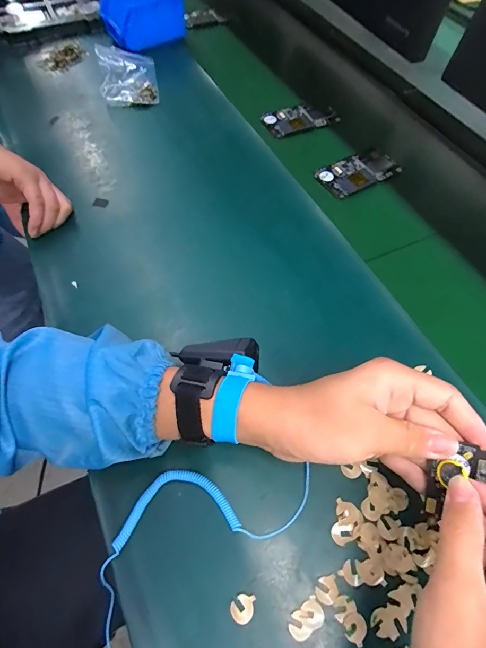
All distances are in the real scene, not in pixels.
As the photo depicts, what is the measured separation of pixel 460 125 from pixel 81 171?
670 mm

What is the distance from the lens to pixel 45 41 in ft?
2.262

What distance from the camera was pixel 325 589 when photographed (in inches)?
11.01

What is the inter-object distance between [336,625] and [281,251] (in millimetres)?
389

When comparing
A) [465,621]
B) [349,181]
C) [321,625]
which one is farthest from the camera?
[349,181]

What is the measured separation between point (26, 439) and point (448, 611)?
32.3cm

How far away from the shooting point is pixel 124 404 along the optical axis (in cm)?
27.4

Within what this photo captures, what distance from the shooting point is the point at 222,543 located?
300 mm

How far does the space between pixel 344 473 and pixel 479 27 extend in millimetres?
608

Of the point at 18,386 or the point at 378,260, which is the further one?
the point at 378,260

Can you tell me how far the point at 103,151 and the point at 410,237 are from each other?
1.497 ft

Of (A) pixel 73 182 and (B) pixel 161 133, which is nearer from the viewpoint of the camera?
(A) pixel 73 182

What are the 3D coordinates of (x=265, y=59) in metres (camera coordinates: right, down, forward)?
(0.072, -0.842, 1.150)

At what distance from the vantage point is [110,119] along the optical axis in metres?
0.586

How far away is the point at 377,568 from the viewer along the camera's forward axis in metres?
0.286

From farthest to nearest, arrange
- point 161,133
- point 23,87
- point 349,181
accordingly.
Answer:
point 23,87 > point 161,133 > point 349,181

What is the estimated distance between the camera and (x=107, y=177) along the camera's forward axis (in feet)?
1.686

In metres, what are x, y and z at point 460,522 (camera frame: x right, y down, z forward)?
(0.127, 0.116, 0.212)

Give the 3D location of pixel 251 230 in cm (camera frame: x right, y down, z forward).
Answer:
(1.2, -13.2, 51.2)

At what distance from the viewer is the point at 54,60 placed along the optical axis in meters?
0.663

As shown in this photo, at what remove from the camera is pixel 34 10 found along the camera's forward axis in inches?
29.19

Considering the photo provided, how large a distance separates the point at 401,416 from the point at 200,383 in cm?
15.0

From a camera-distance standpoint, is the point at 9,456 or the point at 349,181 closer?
the point at 9,456
